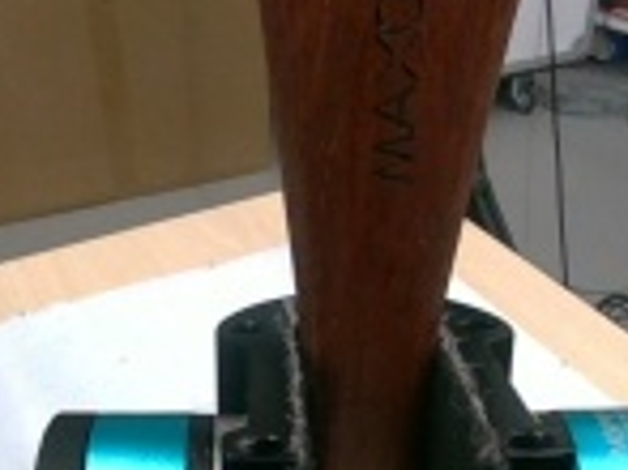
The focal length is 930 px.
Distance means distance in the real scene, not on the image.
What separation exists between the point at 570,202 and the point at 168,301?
1643 millimetres

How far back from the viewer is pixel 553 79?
2.72 m

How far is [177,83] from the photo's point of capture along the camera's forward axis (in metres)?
1.99

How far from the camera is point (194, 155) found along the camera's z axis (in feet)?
6.83

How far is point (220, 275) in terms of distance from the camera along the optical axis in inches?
23.98

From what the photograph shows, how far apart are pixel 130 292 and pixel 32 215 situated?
1.47m

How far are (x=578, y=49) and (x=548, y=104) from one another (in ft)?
0.60

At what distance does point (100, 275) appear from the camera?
24.64 inches

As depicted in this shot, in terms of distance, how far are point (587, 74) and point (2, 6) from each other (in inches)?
65.68

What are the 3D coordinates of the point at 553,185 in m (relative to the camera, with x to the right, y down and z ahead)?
(0.534, -0.104, 2.151)

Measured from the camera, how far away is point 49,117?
1903 millimetres

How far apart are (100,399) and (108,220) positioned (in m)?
1.52

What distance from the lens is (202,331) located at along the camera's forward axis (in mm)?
554

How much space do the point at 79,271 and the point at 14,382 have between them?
5.31 inches

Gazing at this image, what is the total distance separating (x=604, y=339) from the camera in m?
0.56

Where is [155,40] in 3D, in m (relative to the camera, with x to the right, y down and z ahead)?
(-0.324, -0.390, 1.927)

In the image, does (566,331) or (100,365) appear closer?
(100,365)

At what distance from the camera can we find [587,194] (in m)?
2.13

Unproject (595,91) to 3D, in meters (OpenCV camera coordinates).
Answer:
(0.763, -0.382, 2.642)
